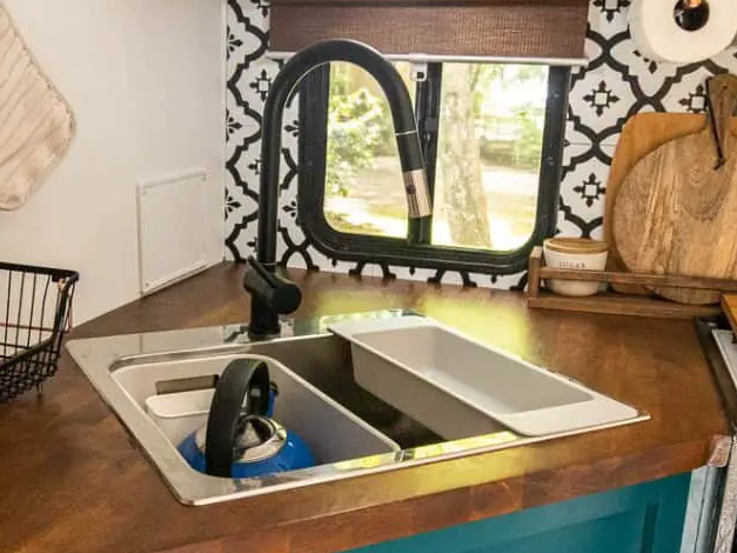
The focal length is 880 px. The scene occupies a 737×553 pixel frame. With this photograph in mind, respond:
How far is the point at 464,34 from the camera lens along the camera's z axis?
1.90 meters

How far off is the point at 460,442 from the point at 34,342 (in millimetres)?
757

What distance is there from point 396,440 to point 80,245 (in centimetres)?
68

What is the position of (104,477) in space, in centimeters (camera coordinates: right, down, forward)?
(-31, 24, 101)

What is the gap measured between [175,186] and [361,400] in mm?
687

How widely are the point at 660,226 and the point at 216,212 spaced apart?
1001mm

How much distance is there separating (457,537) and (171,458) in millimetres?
362

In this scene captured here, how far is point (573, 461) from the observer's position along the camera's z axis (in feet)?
3.68

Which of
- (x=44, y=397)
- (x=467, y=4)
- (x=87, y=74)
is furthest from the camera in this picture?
(x=467, y=4)

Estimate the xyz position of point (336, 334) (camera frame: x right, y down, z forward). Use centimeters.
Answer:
(-6, 11, 160)

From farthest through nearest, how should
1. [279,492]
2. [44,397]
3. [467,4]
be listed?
[467,4], [44,397], [279,492]

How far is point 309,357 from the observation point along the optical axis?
5.19ft

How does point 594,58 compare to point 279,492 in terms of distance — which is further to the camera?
point 594,58

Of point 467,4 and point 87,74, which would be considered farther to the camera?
point 467,4

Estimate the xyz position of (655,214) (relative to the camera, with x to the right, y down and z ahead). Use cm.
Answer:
(59, -12, 188)

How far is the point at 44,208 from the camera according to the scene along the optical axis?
4.83ft

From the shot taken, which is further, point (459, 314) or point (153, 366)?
point (459, 314)

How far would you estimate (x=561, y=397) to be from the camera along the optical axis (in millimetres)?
1406

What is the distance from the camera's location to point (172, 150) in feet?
6.18

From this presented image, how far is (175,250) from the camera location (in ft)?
6.33

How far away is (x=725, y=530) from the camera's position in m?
1.30

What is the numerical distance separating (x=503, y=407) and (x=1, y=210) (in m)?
0.89

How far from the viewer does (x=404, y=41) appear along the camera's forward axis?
1.94 m
